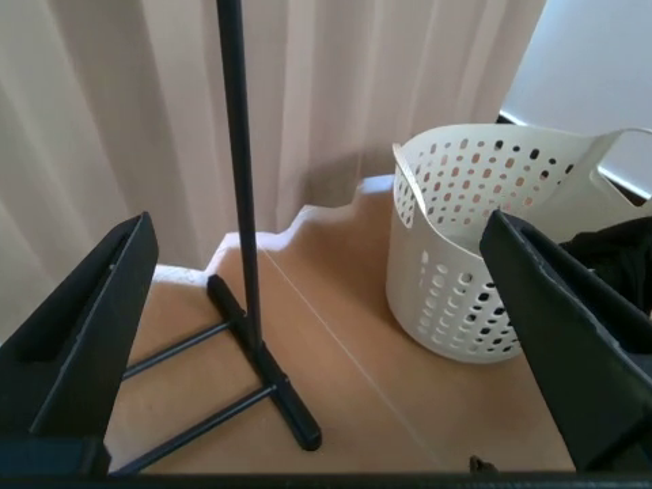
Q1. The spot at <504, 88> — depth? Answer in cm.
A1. 128 cm

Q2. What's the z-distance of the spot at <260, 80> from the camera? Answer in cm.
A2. 78 cm

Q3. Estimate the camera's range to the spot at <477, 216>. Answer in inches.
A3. 41 in

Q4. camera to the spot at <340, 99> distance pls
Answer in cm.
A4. 92 cm

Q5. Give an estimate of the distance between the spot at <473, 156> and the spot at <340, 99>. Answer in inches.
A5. 12 in

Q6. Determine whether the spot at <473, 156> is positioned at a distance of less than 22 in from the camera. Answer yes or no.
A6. no

